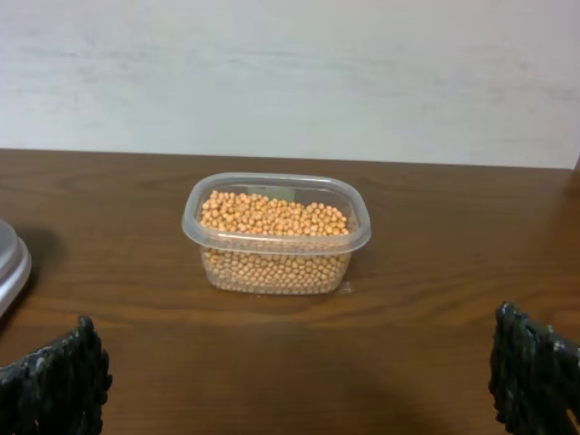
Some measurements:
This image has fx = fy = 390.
**Question:** Compute the depth of the surface at (x=500, y=52) in camera coordinates. Use centimeters.
**Answer:** 56.5 cm

**Question:** Compute the depth of the surface at (x=427, y=270) in camera coordinates. Use centimeters.
**Answer:** 40.4 cm

**Question:** Compute the depth of the surface at (x=235, y=156) in camera coordinates. Use centimeters.
**Answer:** 61.3 cm

**Question:** Compute the depth of the surface at (x=533, y=255) in camera coordinates. Use centimeters.
**Answer:** 44.0 cm

